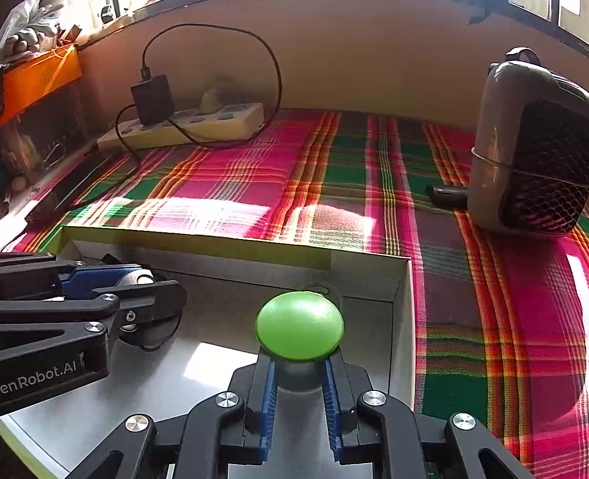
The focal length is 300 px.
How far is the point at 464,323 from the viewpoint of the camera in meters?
0.14

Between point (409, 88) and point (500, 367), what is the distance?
1.211 ft

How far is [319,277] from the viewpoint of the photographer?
148 mm

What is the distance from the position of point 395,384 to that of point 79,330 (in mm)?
125

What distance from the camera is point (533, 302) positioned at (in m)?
0.14

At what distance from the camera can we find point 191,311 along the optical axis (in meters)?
0.16

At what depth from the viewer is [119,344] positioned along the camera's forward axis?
0.461 ft

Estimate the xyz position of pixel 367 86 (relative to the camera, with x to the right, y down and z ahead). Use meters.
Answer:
(0.102, -0.218, 0.369)

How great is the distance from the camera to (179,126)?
335 mm

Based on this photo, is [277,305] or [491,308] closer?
[277,305]

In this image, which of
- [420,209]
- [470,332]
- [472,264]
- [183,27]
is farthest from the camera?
[183,27]

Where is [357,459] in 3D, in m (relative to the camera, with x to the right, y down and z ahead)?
(0.017, 0.057, 0.060)

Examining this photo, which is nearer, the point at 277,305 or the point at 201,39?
the point at 277,305

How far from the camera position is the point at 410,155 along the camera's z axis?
0.951 feet

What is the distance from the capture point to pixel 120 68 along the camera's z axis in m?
0.40

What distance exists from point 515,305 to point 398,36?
0.35 meters

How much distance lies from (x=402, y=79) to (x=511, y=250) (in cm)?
28.4

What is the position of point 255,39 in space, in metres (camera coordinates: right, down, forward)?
(-0.055, -0.290, 0.353)

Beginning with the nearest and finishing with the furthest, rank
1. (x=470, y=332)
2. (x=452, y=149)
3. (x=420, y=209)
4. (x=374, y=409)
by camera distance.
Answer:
(x=374, y=409)
(x=470, y=332)
(x=420, y=209)
(x=452, y=149)

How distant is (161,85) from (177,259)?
31.2 centimetres

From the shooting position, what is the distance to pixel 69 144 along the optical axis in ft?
1.41

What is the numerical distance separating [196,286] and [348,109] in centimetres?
34.8

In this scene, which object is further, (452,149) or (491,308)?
(452,149)
